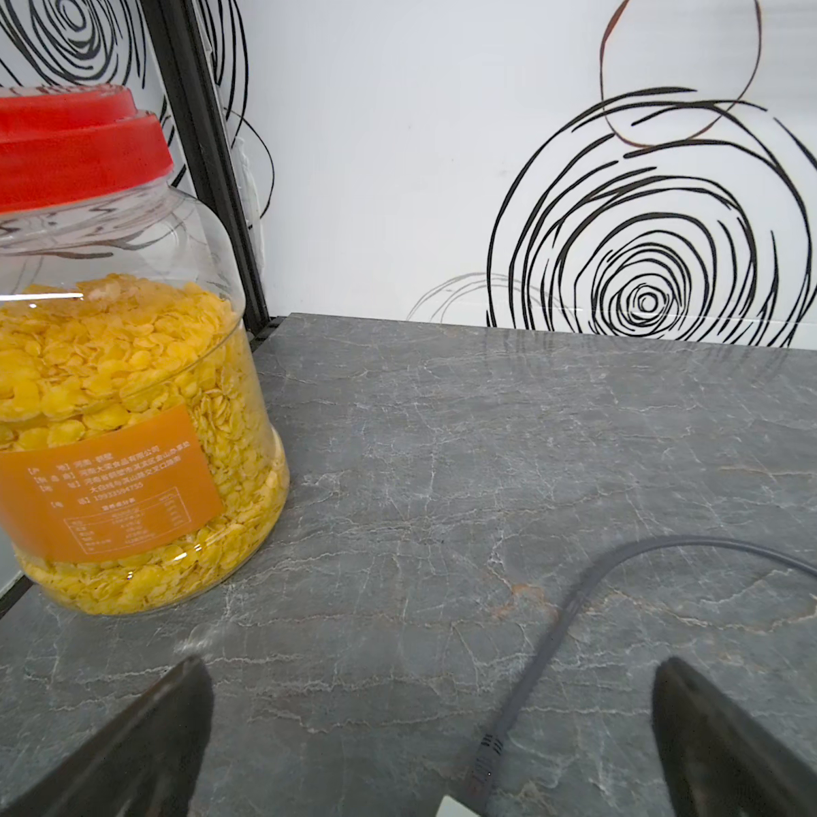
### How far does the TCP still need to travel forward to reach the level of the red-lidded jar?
The red-lidded jar: 10 cm.

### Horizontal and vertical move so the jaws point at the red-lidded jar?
Needs 14 cm left and 5 cm up to point at the red-lidded jar.

